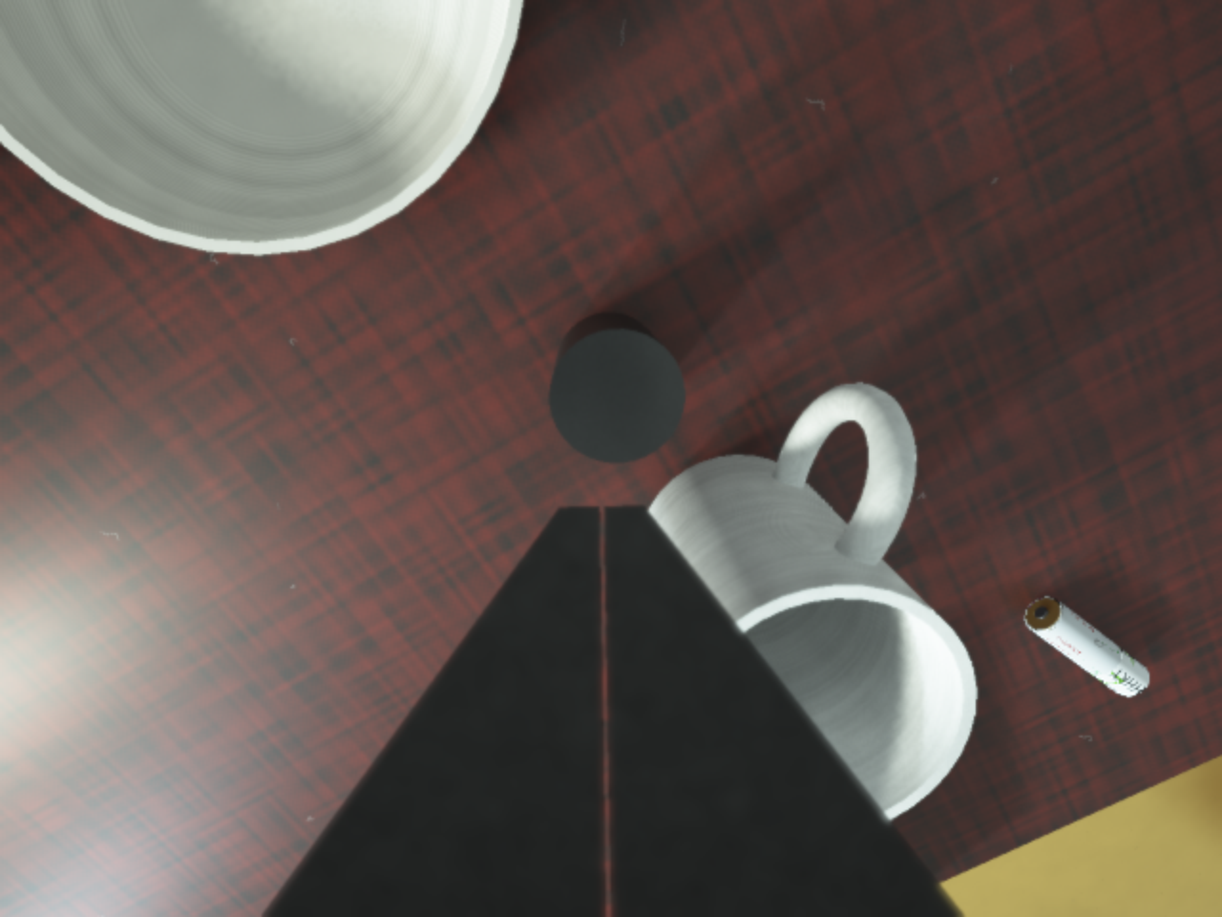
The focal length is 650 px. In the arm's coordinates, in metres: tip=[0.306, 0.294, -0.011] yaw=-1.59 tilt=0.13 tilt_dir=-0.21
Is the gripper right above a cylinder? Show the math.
Cylinder: pixel (615, 388)
Going straight down, the gripper lands at: (594, 433)
Error right in the image ≈ 0.006 m
Error up in the image ≈ 0.011 m
Image right, in the arm's axes = (cos(yaw), sin(yaw)) = (cos(-1.59), sin(-1.59)) = (-0.019, -1.000)
Image up, in the arm's axes = (-sin(yaw), cos(yaw)) = (1.000, -0.019)
Move = error right * image right + error up * image up = 0.006 * (-0.019, -1.000) + 0.011 * (1.000, -0.019) = (0.011, -0.006) m
Target = tip + move = (0.306, 0.294) + (0.011, -0.006) = (0.317, 0.288) m
Distance to move = sqrt(0.011^2 + (-0.006)^2) = 0.013 m
Lined up (within 0.02 m)? 0.013 < 0.02, so yes
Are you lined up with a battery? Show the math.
Battery: pixel (1087, 646)
Going straight down, the gripper lands at: (594, 433)
Error right in the image ≈ 0.179 m
Error up in the image ≈ -0.094 m
Image right, in the arm's axes = (cos(yaw), sin(yaw)) = (cos(-1.59), sin(-1.59)) = (-0.019, -1.000)
Image up, in the arm's axes = (-sin(yaw), cos(yaw)) = (1.000, -0.019)
Move = error right * image right + error up * image up = 0.179 * (-0.019, -1.000) + (-0.094) * (1.000, -0.019) = (-0.097, -0.177) m
Target = tip + move = (0.306, 0.294) + (-0.097, -0.177) = (0.209, 0.117) m
Distance to move = sqrt((-0.097)^2 + (-0.177)^2) = 0.202 m
Lined up (within 0.02 m)? 0.202 >= 0.02, so no
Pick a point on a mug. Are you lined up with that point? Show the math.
Mug: pixel (833, 646)
Going straight down, the gripper lands at: (594, 433)
Error right in the image ≈ 0.074 m
Error up in the image ≈ -0.075 m
Image right, in the arm's axes = (cos(yaw), sin(yaw)) = (cos(-1.59), sin(-1.59)) = (-0.019, -1.000)
Image up, in the arm's axes = (-sin(yaw), cos(yaw)) = (1.000, -0.019)
Move = error right * image right + error up * image up = 0.074 * (-0.019, -1.000) + (-0.075) * (1.000, -0.019) = (-0.076, -0.073) m
Target = tip + move = (0.306, 0.294) + (-0.076, -0.073) = (0.230, 0.221) m
Distance to move = sqrt((-0.076)^2 + (-0.073)^2) = 0.105 m
Lined up (within 0.02 m)? 0.105 >= 0.02, so no
